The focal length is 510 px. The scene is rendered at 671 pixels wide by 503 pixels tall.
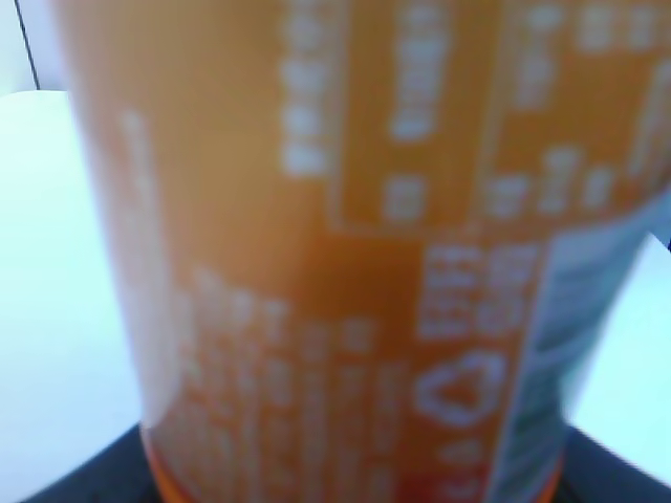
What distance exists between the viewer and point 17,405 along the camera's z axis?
20.2 centimetres

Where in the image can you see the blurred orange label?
[346, 263]
